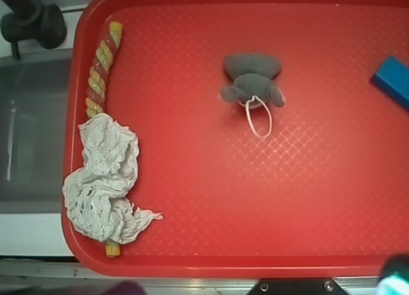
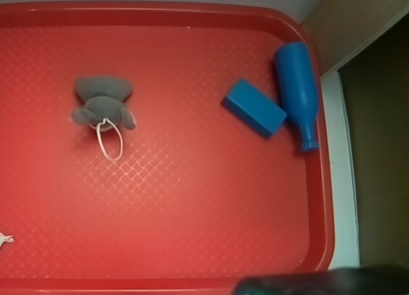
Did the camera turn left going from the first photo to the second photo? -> No.
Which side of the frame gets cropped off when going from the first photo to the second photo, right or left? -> Left.
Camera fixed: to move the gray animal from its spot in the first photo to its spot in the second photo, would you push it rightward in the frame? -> No.
